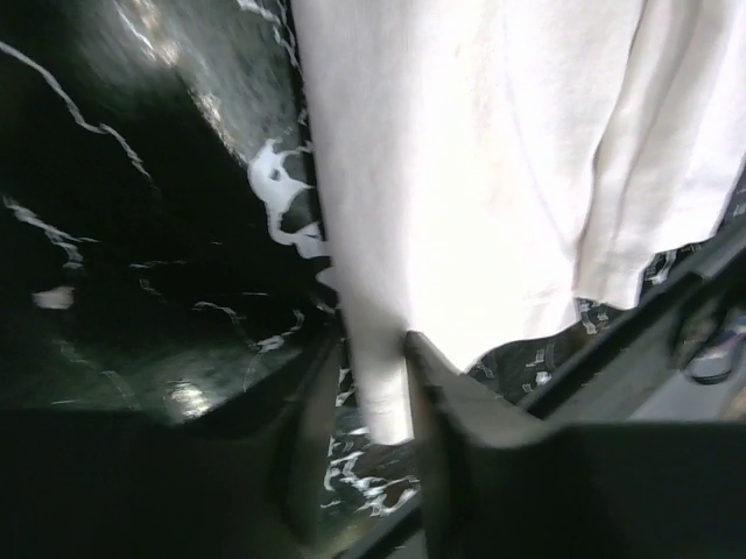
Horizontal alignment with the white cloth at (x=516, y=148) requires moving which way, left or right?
right

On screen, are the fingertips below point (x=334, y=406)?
no

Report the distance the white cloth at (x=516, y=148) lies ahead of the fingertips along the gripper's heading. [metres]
around 0.054 m

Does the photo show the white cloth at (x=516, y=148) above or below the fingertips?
above

